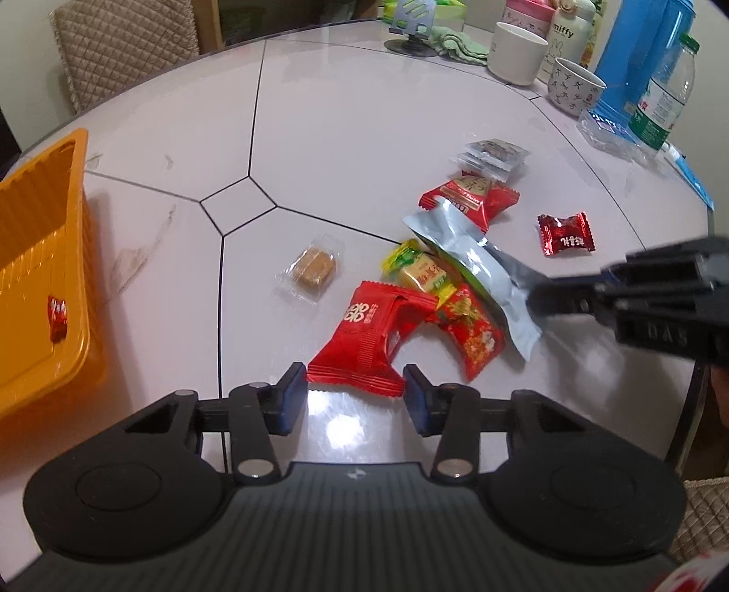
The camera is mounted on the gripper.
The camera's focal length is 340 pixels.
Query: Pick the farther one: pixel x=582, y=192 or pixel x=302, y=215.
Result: Farther: pixel x=582, y=192
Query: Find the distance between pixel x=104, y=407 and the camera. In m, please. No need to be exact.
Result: Depth: 0.15 metres.
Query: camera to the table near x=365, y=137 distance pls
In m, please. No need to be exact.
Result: Estimated at 0.29 metres.
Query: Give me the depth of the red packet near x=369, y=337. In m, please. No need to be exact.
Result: Close to 0.15 metres.
